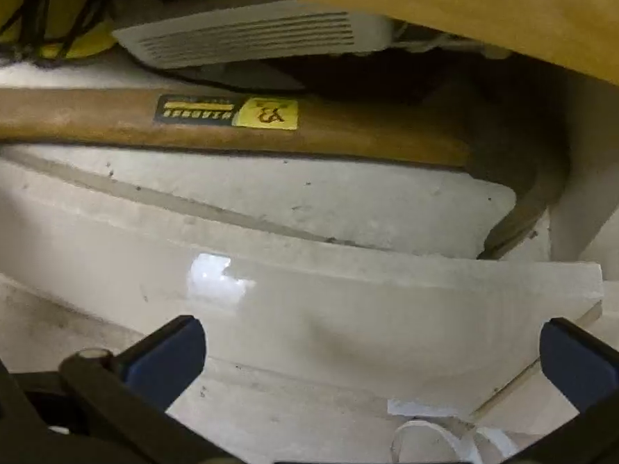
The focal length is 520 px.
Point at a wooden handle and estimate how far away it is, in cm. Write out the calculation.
Pixel: (164, 119)
Opposite edges: (199, 150), (202, 94)
Span in the image = sqrt((202 - 199)**2 + (150 - 94)**2) = 56 px
Real span ~ 2.5 cm
Distance = focal length * real span / span in the image = 520 * 2.5 / 56 = 23.2 cm
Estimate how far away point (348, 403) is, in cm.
35.2
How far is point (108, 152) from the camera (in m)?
0.22
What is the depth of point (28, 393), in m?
0.07
